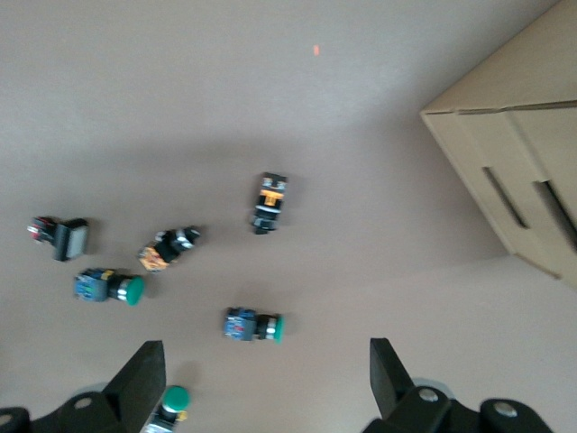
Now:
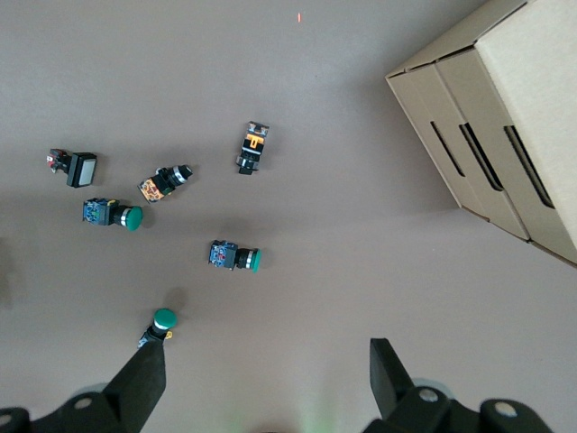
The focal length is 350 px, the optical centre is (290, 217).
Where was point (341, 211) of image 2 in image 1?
[374, 267]
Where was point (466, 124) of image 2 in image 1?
[547, 181]
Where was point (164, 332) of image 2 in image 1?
[176, 415]
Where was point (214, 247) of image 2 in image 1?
[229, 318]
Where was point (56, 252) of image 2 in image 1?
[47, 331]
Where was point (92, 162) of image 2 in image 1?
[82, 231]
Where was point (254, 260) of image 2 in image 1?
[277, 329]
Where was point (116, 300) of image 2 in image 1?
hidden
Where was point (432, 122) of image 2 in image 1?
[486, 167]
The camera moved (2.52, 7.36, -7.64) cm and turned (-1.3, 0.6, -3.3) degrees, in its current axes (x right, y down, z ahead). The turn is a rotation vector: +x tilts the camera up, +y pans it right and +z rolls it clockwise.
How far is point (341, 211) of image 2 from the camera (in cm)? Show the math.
In image 1: (374, 267)
Lens distortion: small
Without the rotation = (374, 267) rotated by (1.3, -0.6, 3.3) degrees = (367, 263)
Disparity in y = 263 − 211 = 52 px
Pixels from centre = 263 − 217 = 46 px
Depth = (focal length × move down − pixels from centre × move ahead) / disparity = (350 × 7.36 − 46 × (-7.64)) / 52 = (2576 − (-351.44)) / 52 = 2927.44 / 52 = 56.3 cm
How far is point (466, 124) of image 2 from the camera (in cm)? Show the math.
In image 1: (547, 181)
Lens distortion: small
Without the rotation = (547, 181) rotated by (1.3, -0.6, 3.3) degrees = (544, 188)
Disparity in x = 544 − 466 = 78 px
Pixels from centre = 544 − 290 = 254 px
Depth = (focal length × move right − pixels from centre × move ahead) / disparity = (350 × 2.52 − 254 × (-7.64)) / 78 = (882 − (-1940.56)) / 78 = 2822.56 / 78 = 36.2 cm
